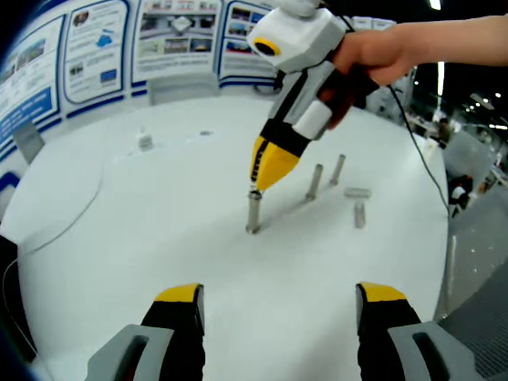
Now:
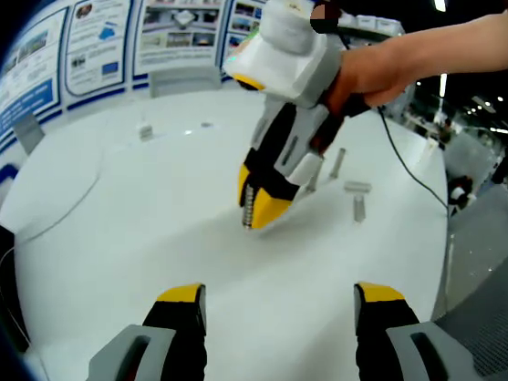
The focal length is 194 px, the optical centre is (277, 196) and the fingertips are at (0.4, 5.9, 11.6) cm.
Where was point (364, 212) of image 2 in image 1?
[364, 218]
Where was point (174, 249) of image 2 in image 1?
[176, 255]
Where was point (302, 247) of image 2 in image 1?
[303, 251]
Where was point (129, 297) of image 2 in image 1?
[130, 304]
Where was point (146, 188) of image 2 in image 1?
[148, 198]
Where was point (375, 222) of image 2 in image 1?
[376, 227]
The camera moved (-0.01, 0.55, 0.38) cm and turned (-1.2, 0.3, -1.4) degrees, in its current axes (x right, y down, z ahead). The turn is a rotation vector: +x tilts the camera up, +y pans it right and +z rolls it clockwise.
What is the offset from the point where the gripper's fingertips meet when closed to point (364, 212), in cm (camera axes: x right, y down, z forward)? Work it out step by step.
Match in image 1: (364, 218)
Lens distortion: small
Without the rotation = (364, 218) rotated by (1.2, -0.3, 1.4) degrees = (362, 216)
Disparity in y = 216 - 212 = 4 px, too small to triangulate
Depth by eye: about 27.9 cm
Right of the camera: about 13.5 cm
Down from the camera: about 2.6 cm
From the fingertips = (right, down, depth) - fingertips = (13.5, 2.6, 27.9) - (0.4, 5.9, 11.6) = (13.1, -3.3, 16.3) cm
Between the fingers? no
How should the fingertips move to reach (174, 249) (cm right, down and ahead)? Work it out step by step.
Match in image 1: (176, 255)
Lens distortion: too large to triangulate
Depth by eye: about 18.0 cm
Right of the camera: about -10.9 cm
Down from the camera: about 5.6 cm
From the fingertips = (right, down, depth) - fingertips = (-10.9, 5.6, 18.0) - (0.4, 5.9, 11.6) = (-11.3, -0.3, 6.4) cm
Between the fingers? no
